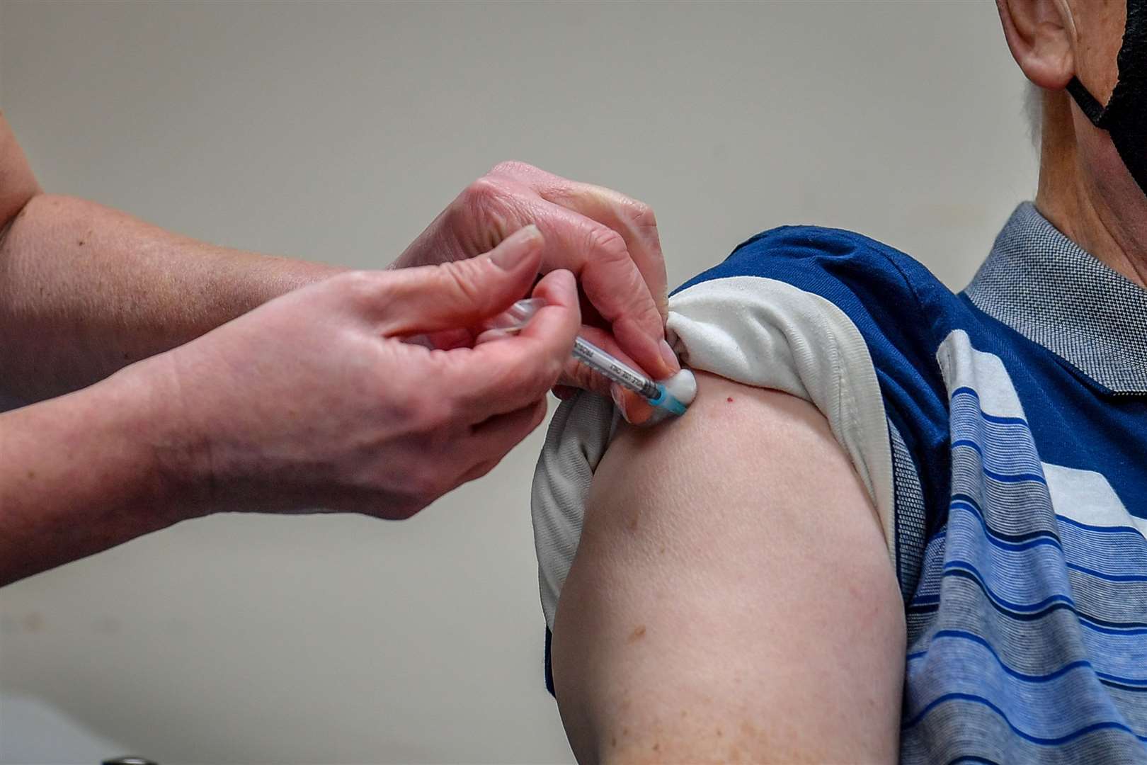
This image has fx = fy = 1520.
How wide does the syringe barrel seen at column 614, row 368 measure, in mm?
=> Best guess: 7 millimetres.
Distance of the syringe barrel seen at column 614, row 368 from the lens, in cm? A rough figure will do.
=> Approximately 51 centimetres.
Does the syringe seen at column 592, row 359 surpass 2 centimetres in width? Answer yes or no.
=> No
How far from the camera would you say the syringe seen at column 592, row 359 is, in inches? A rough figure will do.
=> Depth: 20 inches.
